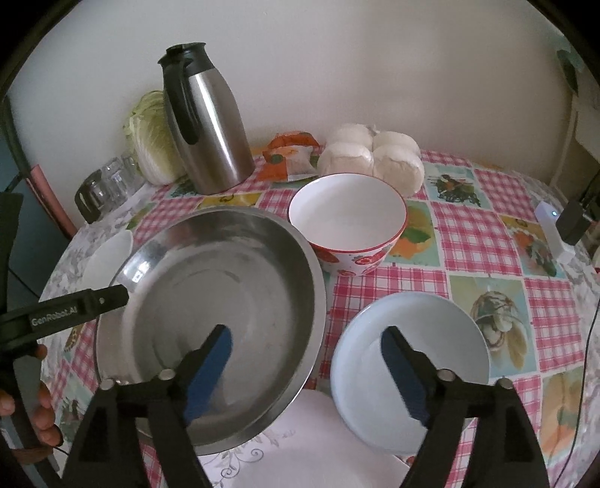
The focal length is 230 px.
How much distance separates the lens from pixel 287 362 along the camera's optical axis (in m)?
0.15

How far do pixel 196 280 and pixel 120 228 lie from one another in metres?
0.33

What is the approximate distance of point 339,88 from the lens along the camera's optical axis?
35.6 cm

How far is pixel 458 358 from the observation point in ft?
0.43

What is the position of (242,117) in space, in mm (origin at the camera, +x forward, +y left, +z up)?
(436, 141, 336)

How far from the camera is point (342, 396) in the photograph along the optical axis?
12.5 cm

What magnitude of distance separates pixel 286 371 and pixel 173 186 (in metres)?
0.47

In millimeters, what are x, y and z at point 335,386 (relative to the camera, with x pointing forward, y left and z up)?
(126, -19, -75)

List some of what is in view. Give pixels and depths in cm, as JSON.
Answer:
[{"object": "steel thermos jug", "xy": [210, 124], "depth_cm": 28.4}, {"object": "orange packet", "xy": [289, 150], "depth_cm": 33.4}, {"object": "pale blue shallow bowl", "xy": [445, 335], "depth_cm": 14.8}, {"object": "white plate", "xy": [311, 443], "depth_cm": 13.7}, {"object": "steel basin", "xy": [225, 300], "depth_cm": 20.2}]

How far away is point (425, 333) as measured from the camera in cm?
15.9

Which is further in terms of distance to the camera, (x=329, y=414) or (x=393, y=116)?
(x=393, y=116)

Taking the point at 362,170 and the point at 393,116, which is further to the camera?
the point at 393,116

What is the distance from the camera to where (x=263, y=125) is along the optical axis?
17.61 inches

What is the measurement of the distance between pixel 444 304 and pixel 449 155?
1.261ft

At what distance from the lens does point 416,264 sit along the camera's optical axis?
0.23m

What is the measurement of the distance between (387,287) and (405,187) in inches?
5.86

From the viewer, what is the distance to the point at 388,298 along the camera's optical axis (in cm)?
15.6
